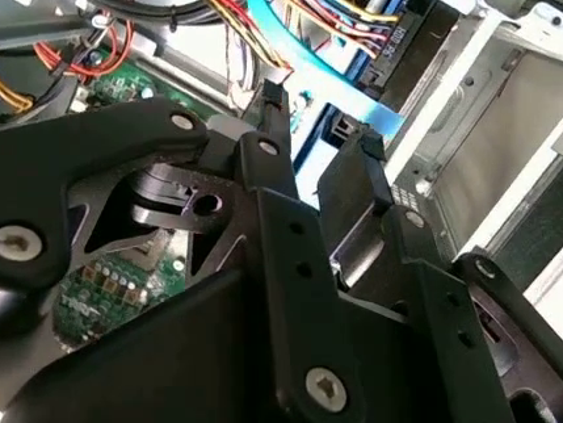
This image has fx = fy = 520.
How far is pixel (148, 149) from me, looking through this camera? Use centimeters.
9.6
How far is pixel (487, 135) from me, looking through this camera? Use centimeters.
30.6
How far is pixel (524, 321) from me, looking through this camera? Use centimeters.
10.9
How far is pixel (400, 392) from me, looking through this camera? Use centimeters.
8.0
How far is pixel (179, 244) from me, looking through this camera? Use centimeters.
39.8
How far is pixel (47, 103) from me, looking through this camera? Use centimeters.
35.9
